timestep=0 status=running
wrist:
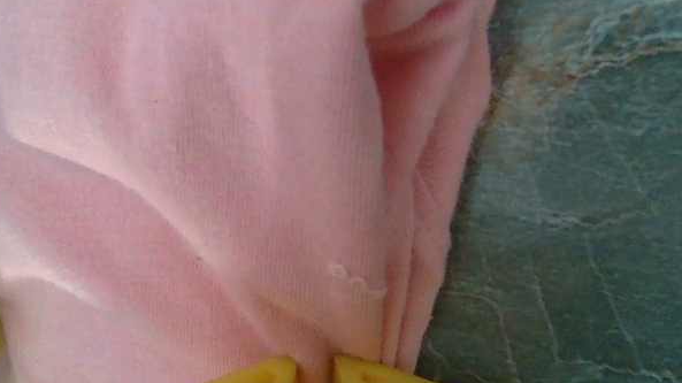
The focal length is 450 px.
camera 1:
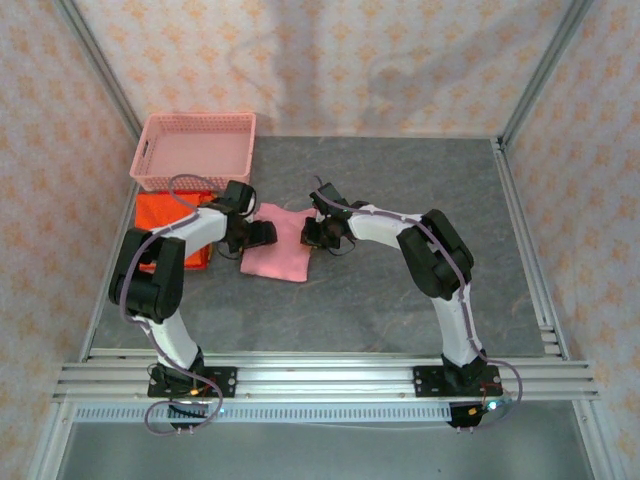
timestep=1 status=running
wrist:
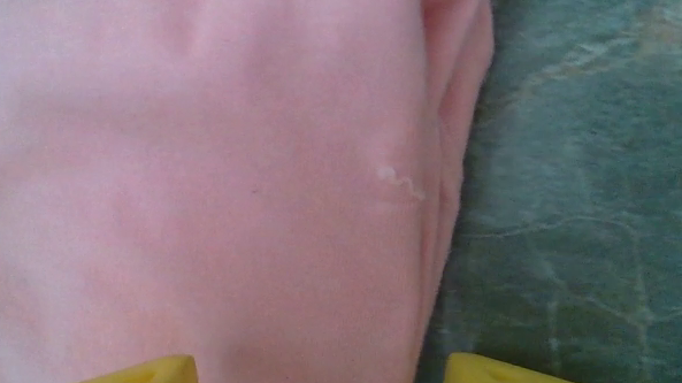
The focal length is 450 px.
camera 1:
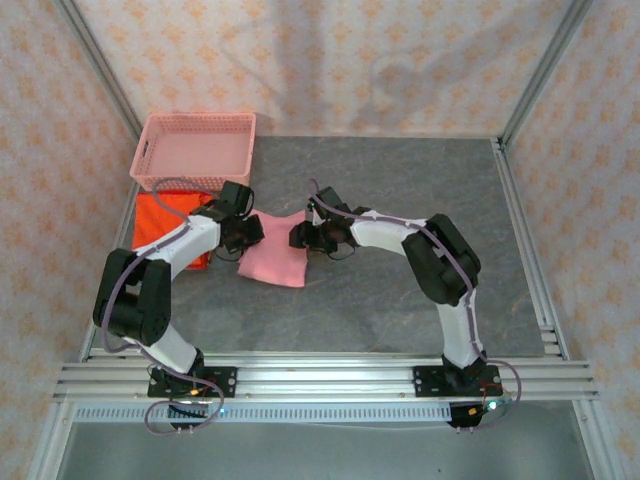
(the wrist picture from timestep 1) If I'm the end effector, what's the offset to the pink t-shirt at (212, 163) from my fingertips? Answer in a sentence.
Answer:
To land the fingertips on the pink t-shirt at (212, 163), translate the gripper 2.5 cm left, 3.6 cm up and 2.9 cm forward.
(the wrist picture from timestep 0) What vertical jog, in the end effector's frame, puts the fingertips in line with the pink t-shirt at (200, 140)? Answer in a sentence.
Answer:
In the wrist camera image, the vertical offset of the pink t-shirt at (200, 140) from the gripper's pointing line is 4.6 cm up.
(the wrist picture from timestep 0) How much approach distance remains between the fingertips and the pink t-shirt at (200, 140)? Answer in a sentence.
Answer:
For the fingertips to be even with the pink t-shirt at (200, 140), the arm must advance 1.3 cm.
